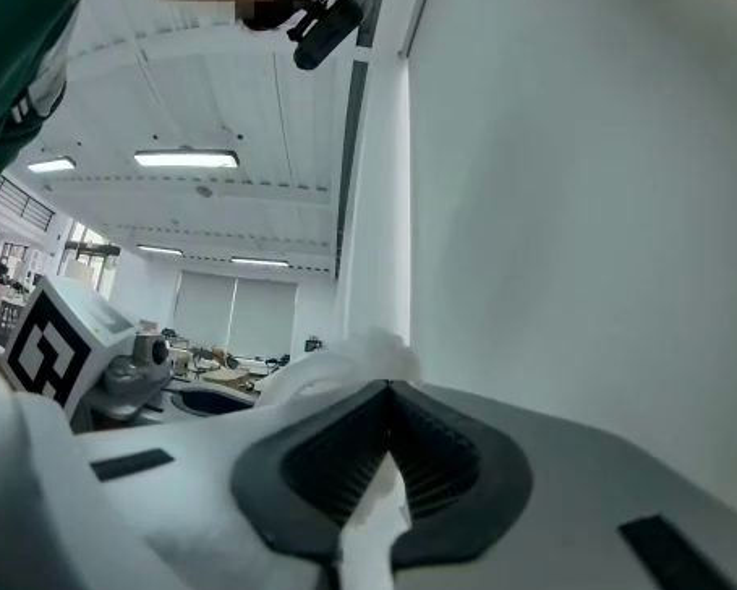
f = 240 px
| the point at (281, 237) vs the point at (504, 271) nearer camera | the point at (504, 271) |
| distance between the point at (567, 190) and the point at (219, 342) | 657.6 cm |
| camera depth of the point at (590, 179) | 14.8 cm |
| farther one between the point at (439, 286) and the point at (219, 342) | the point at (219, 342) |
